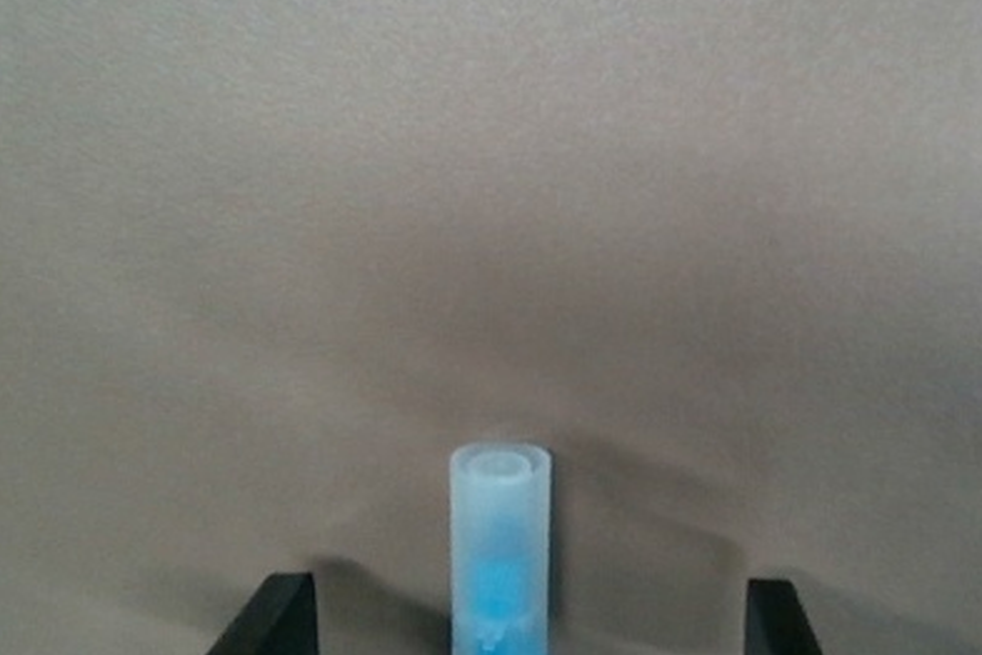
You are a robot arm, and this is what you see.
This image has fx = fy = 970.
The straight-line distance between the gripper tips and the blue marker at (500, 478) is 32 mm.
